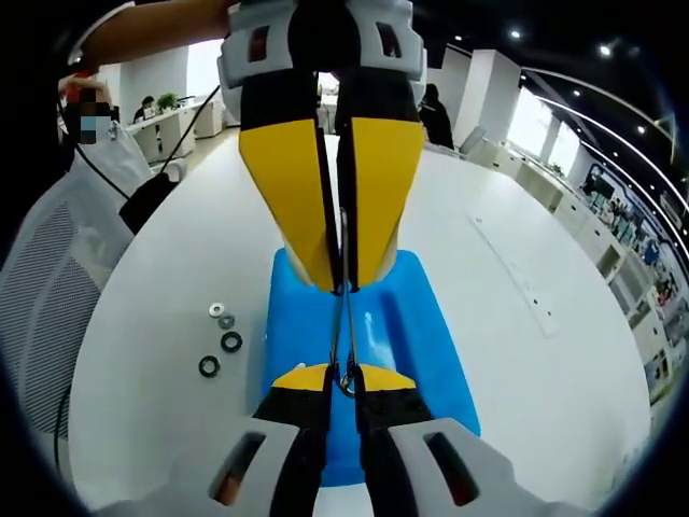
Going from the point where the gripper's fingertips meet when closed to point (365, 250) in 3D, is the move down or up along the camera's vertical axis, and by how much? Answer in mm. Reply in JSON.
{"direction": "up", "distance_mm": 65}

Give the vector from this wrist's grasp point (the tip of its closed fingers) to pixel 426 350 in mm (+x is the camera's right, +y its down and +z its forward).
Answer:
(56, 5, 32)

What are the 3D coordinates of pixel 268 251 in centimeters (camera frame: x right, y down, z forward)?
(-9.0, -1.3, 24.8)

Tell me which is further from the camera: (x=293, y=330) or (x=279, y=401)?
(x=293, y=330)

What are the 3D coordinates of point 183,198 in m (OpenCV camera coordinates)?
(-0.285, -0.111, 0.310)

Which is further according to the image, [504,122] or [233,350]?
[504,122]

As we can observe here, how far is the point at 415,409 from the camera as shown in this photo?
0.215 ft

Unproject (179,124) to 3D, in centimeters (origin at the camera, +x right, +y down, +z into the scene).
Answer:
(-227.5, -186.9, 200.8)

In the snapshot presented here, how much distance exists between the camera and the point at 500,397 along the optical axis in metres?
0.153

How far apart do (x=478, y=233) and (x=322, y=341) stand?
0.331 metres

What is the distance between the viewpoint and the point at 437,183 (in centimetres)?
49.0

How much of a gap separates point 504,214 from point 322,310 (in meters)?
0.499

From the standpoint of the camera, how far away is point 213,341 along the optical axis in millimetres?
161

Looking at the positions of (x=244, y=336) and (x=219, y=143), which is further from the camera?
(x=219, y=143)

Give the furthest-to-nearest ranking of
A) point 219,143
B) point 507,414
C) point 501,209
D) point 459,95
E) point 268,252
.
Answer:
point 459,95 > point 219,143 > point 501,209 > point 268,252 > point 507,414

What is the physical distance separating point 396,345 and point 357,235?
0.154 m

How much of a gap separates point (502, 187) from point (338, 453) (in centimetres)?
84.6

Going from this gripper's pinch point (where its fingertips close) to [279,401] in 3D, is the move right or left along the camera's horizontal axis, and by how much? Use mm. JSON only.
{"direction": "left", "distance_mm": 29}

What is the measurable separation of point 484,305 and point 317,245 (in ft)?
0.840

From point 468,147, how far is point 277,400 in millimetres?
2408

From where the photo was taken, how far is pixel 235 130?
3428 mm

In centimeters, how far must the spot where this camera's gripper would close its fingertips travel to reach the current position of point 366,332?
6.7

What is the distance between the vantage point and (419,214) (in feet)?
1.179

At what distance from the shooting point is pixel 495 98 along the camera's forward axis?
2603mm

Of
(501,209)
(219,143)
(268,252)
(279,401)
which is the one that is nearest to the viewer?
(279,401)

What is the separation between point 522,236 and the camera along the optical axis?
390mm

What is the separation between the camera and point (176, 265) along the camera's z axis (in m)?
0.210
